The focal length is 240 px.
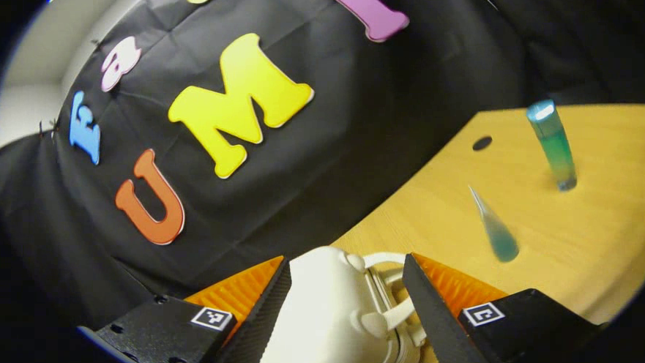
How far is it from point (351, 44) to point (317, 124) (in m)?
0.23

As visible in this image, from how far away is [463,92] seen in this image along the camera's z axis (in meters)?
0.50

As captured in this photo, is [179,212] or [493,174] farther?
[179,212]

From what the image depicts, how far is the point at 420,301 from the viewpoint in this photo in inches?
3.84

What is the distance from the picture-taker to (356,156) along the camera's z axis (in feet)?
1.71

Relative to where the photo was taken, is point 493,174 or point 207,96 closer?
point 493,174

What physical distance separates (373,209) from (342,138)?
0.22m

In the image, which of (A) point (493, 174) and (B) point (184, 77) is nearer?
(A) point (493, 174)

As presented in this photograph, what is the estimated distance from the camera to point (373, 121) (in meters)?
0.50

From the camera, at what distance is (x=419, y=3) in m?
0.41

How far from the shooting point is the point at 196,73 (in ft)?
1.50

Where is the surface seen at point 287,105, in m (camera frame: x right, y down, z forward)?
(-0.079, -0.183, 0.473)

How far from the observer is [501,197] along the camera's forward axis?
1.011ft

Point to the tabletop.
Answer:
(614, 216)

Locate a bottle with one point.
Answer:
[552,145]

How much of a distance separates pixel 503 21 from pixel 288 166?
2.561 ft

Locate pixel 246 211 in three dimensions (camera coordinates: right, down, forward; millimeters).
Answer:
(-186, 86, 542)

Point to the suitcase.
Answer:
[329, 333]

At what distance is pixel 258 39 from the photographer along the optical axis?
0.44 m

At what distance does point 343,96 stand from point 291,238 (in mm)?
397

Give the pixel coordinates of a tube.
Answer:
[496,227]
